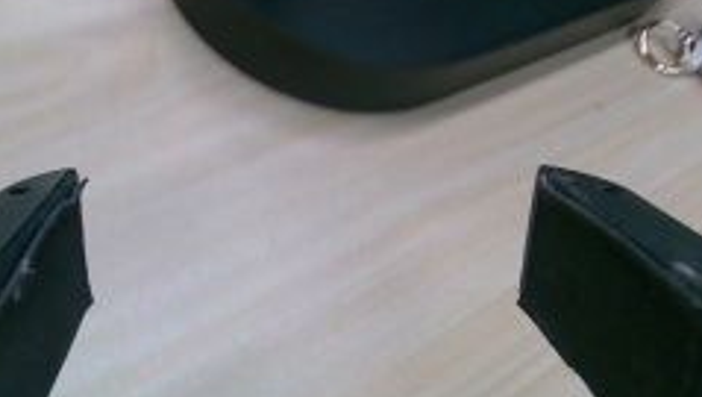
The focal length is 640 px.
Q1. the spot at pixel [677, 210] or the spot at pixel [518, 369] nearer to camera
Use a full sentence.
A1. Between the spot at pixel [677, 210] and the spot at pixel [518, 369], the one more in the foreground is the spot at pixel [518, 369].

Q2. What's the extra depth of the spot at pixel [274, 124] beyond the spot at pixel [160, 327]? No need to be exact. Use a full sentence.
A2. Compared with the spot at pixel [160, 327], the spot at pixel [274, 124] is farther from the lens by 2 in.

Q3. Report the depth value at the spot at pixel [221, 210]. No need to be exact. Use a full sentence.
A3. The distance from the camera to the spot at pixel [221, 210] is 8 in.

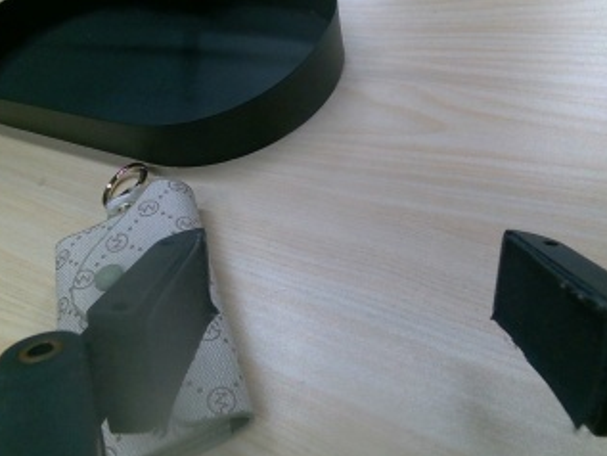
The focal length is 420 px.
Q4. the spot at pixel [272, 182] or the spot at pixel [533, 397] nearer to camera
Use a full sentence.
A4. Between the spot at pixel [272, 182] and the spot at pixel [533, 397], the one more in the foreground is the spot at pixel [533, 397].

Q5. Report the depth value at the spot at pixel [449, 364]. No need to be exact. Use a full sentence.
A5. The distance from the camera to the spot at pixel [449, 364] is 5 in.

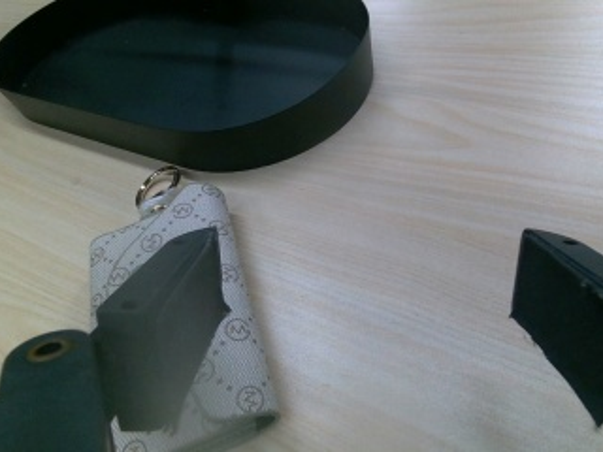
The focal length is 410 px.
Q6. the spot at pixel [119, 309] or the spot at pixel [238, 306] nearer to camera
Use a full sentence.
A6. Between the spot at pixel [119, 309] and the spot at pixel [238, 306], the one more in the foreground is the spot at pixel [119, 309].

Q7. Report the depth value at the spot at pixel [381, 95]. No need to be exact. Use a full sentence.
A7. The distance from the camera to the spot at pixel [381, 95] is 9 in.

